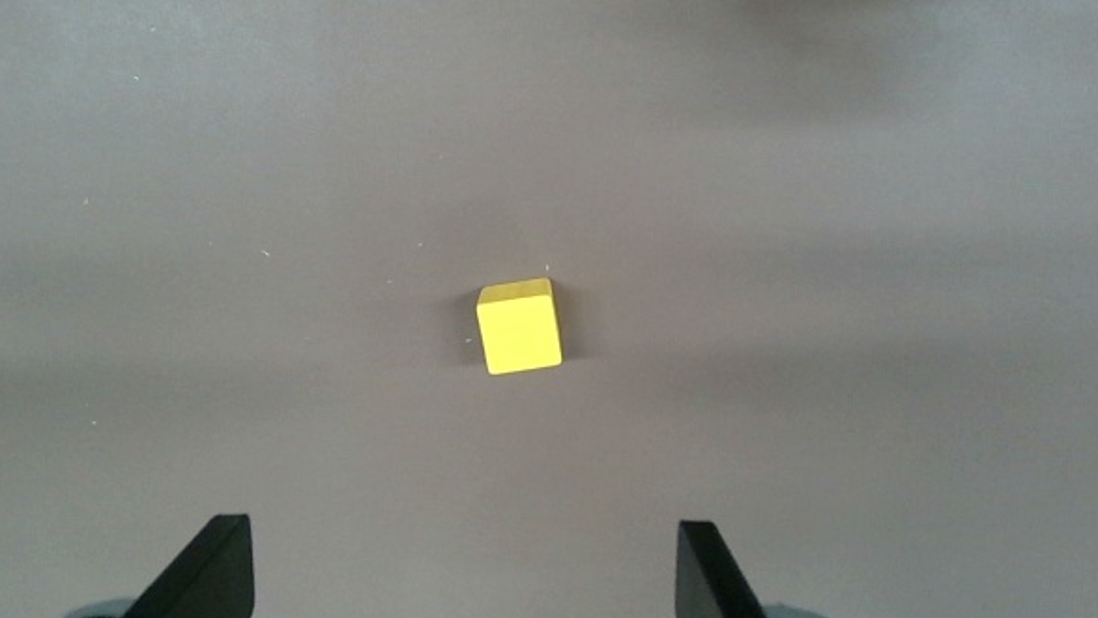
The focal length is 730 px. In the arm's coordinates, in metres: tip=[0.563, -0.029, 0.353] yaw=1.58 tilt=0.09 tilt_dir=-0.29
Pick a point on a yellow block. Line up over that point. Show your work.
Yellow block: at (517, 313)
Spot straight below the gripper: (511, 257)
Offset right in the image ≈ 0.005 m
Offset up in the image ≈ -0.027 m
Image right, in the arm's axes = (cos(yaw), sin(yaw)) = (cos(1.58), sin(1.58)) = (-0.009, 1.000)
Image up, in the arm's axes = (-sin(yaw), cos(yaw)) = (-1.000, -0.009)
Move = offset right × image right + offset up × image up = 0.005 × (-0.009, 1.000) + (-0.027) × (-1.000, -0.009) = (0.027, 0.005) m
New position = tip + move = (0.563, -0.029) + (0.027, 0.005) = (0.590, -0.024) m
Length of the move = √(0.027² + 0.005²) = 0.027 m
Lined up to begin with (within 0.02 m)? 0.027 ≥ 0.02, so no
